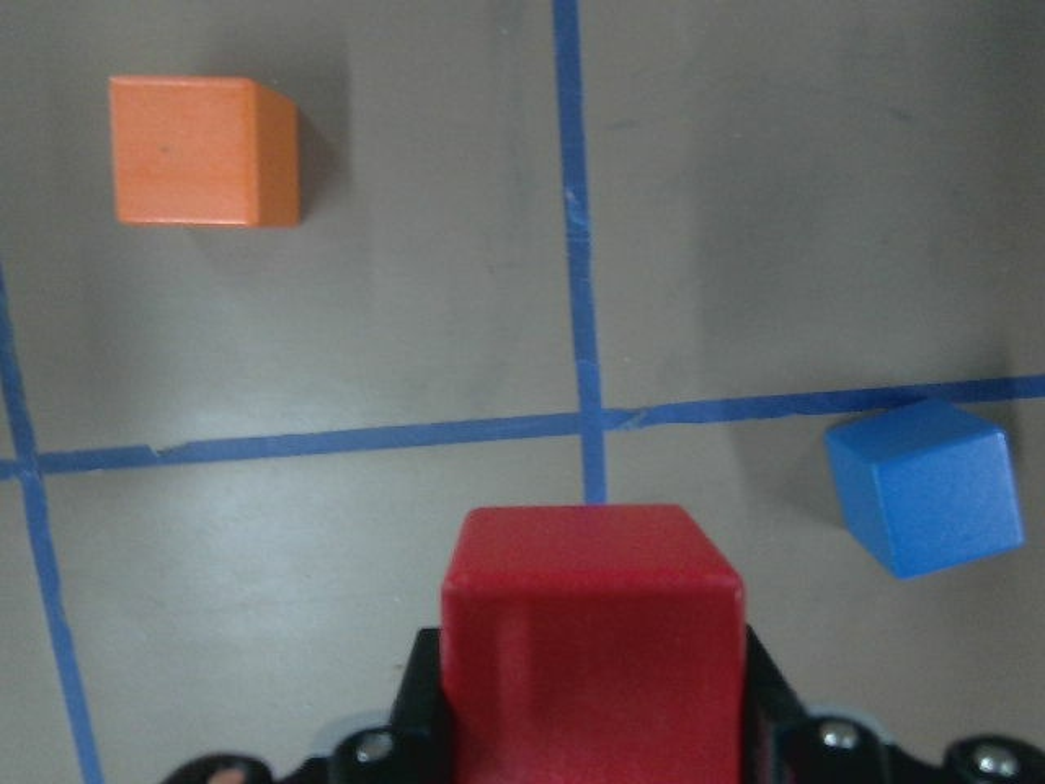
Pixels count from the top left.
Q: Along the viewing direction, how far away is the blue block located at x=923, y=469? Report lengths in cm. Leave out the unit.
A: 27.7
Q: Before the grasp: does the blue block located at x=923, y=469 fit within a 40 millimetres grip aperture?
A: no
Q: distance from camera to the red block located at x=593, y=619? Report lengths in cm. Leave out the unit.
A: 12.5
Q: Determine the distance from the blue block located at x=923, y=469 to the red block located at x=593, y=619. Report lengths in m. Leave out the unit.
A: 0.203
